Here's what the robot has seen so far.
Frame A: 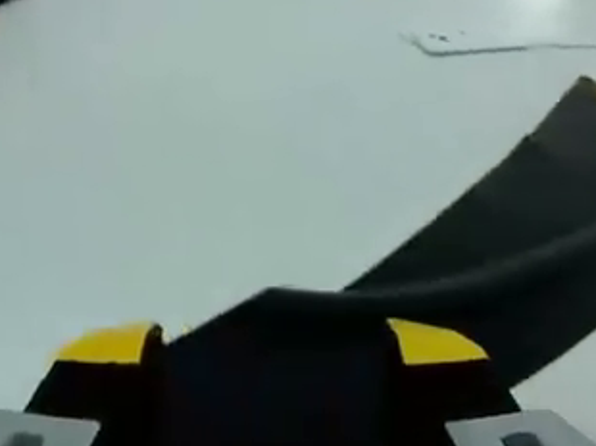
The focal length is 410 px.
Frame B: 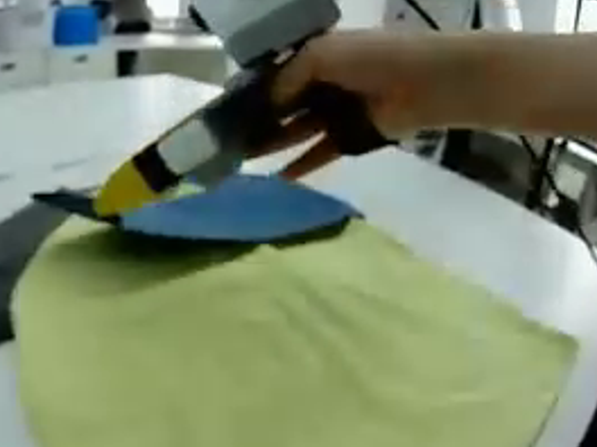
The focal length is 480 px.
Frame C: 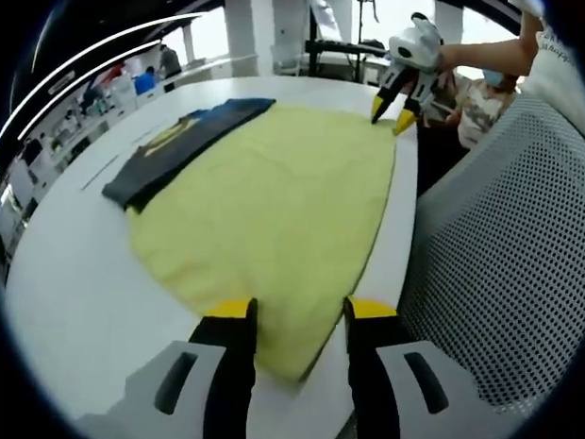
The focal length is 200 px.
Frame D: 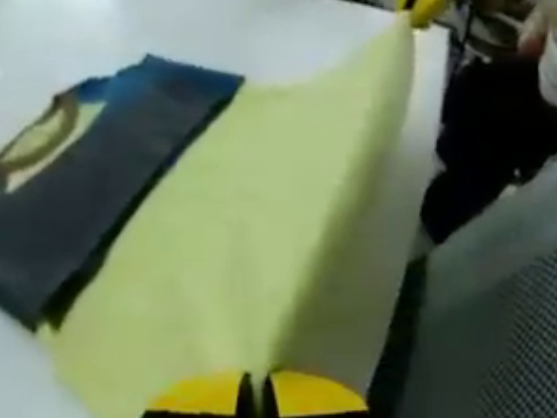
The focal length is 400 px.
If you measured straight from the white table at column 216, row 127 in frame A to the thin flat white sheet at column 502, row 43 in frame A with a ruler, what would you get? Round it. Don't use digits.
Thirteen inches
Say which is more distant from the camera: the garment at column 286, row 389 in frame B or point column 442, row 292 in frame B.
Point column 442, row 292 in frame B
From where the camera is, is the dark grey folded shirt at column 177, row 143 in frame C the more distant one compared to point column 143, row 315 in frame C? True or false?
True
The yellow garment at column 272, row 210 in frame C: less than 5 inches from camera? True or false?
False
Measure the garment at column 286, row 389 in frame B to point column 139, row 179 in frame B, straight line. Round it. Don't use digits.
Six inches
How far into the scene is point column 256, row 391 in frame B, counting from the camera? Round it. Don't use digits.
Ten inches
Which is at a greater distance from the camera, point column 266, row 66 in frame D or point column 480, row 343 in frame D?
Point column 266, row 66 in frame D
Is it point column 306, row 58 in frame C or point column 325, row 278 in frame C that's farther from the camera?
Point column 306, row 58 in frame C
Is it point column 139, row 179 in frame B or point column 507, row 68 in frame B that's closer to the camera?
Point column 507, row 68 in frame B
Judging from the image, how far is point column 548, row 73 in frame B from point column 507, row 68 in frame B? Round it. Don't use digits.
One inch
